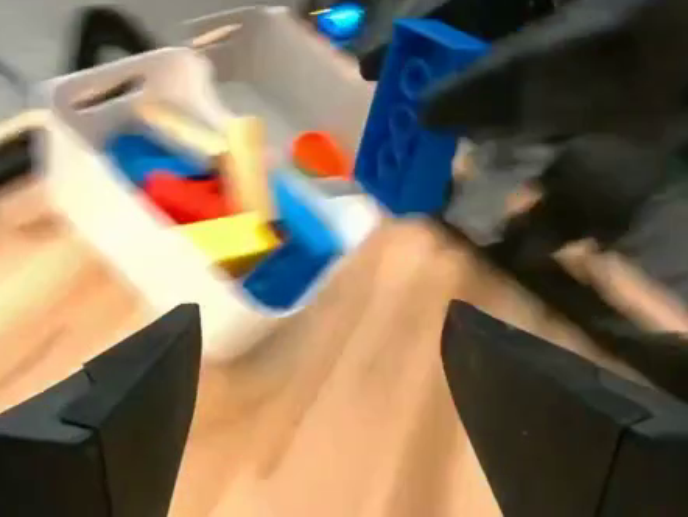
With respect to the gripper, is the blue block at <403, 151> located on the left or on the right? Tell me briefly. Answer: Going by the photo, right.
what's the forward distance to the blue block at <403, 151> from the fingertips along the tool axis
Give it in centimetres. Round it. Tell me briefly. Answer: 8 cm or so.
